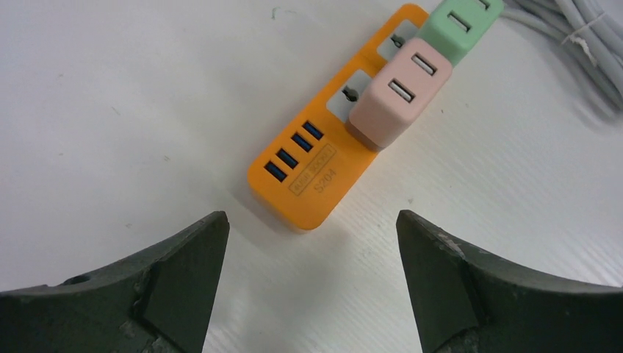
**Question:** In the camera image, is it false that the green plug located at <461, 18> isn't on the orange power strip's left?
**Answer:** no

**Question:** If this photo were flipped upside down, would the orange power strip appear below the green plug located at <461, 18>?
**Answer:** no

**Question:** If the robot exchanged the positions of the orange power strip and the pink plug located at <401, 91>, would the orange power strip appear on the right or left of the pink plug located at <401, 91>?
**Answer:** right

**Question:** If the photo were a map with north at the top, would the green plug located at <461, 18> be south of the orange power strip?
**Answer:** no

